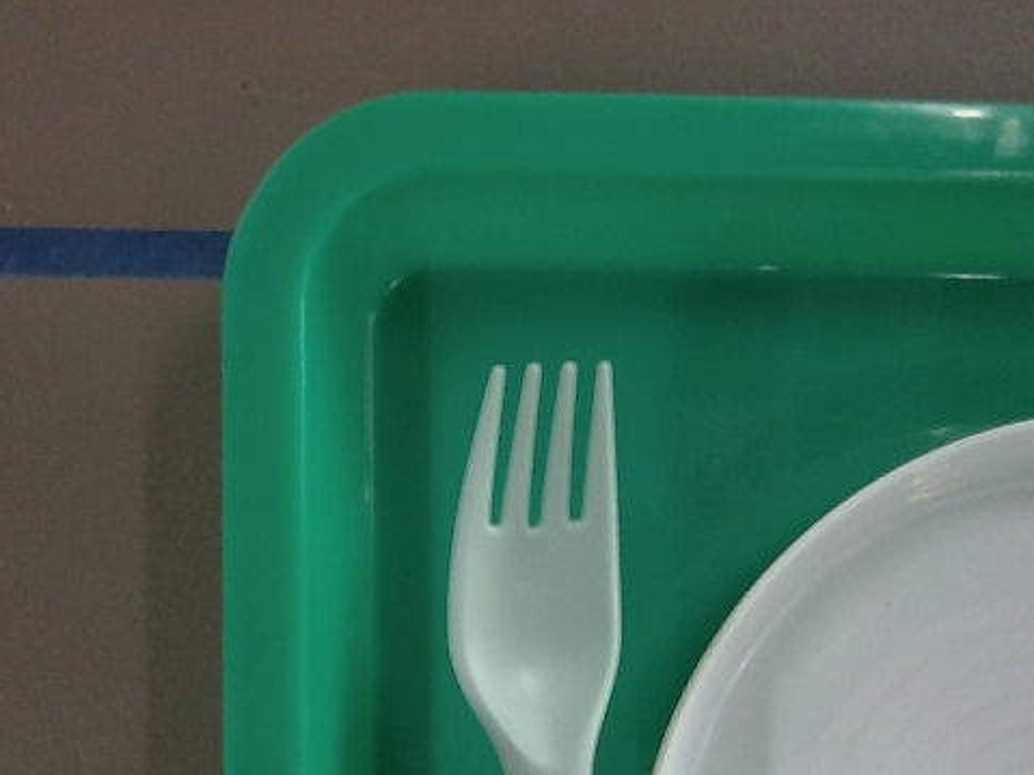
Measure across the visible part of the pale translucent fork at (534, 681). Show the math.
True span ≈ 2.6 cm
Opposite edges: (460, 681), (611, 681)
Span in the image = 611 - 460 = 151 px
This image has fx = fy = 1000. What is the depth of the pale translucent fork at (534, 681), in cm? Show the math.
Depth = focal length * true span / span in the image = 1000 * 2.6 / 151 = 17.2 cm
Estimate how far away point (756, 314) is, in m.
0.206
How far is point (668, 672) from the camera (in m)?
0.205
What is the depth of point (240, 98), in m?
0.201
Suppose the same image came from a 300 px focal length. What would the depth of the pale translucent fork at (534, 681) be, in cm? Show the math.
Depth = focal length * true span / span in the image = 300 * 2.6 / 151 = 5.2 cm
